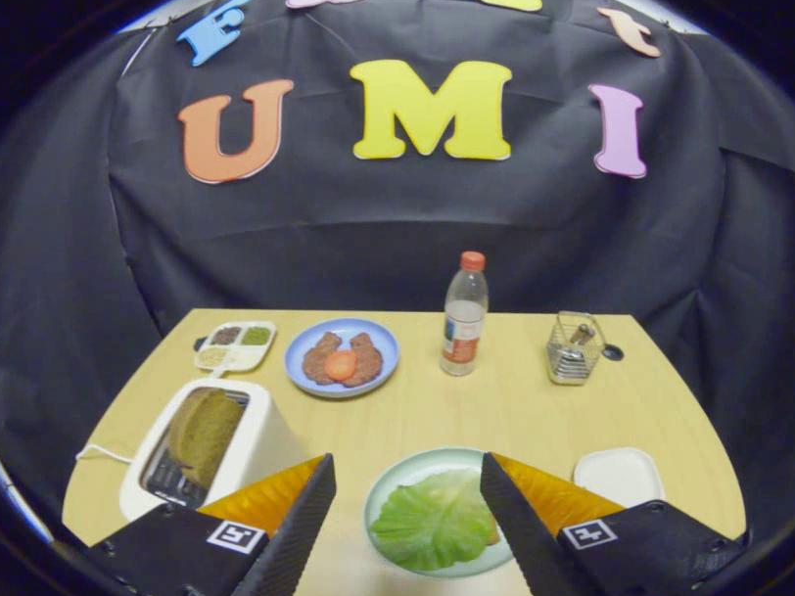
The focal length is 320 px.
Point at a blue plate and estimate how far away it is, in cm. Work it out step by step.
Position in the image: (347, 328)
Edges: (285, 367), (398, 348)
Span in pixels = √((398 − 285)² + (367 − 348)²) = 115 px
Physical span ≈ 21.0 cm
Distance = focal length × physical span ÷ span in pixels = 320 × 21.0 ÷ 115 = 58.4 cm
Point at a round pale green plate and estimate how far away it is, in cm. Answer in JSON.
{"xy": [429, 462], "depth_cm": 36.7}
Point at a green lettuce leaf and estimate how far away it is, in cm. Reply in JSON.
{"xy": [434, 528], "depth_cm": 27.0}
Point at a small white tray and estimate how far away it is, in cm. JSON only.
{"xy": [242, 354], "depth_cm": 54.0}
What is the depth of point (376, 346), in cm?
58.9
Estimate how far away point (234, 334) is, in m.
0.588
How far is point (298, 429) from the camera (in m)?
0.431
